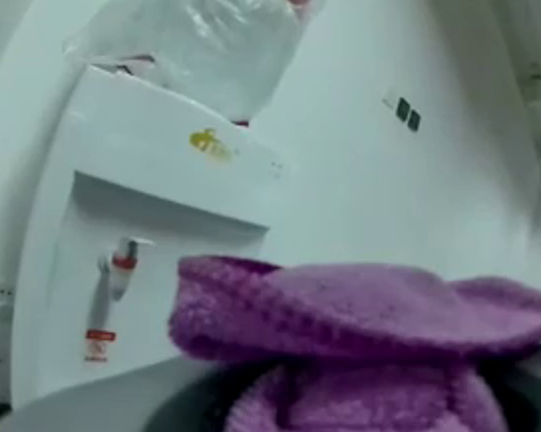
I need to know which is nearer the camera, pixel [384, 34] or pixel [486, 26]. pixel [384, 34]
Camera-to-pixel [231, 156] range in cm? Number only. 33.4
What's the range from the camera to pixel [275, 12] in cm? Number only. 35.0
From the camera's point of view, how much farther is pixel [390, 255] than pixel [172, 257] in cm? Number only. 95.0
Q: distance between pixel [390, 255] and pixel [231, 156] in cm? Number only. 116.5
What's the distance from my viewpoint to pixel [514, 24] in cm? Number only. 169.8
Please estimate how far pixel [486, 26] lies from pixel [275, 12]. (in cm) Number only. 221.1
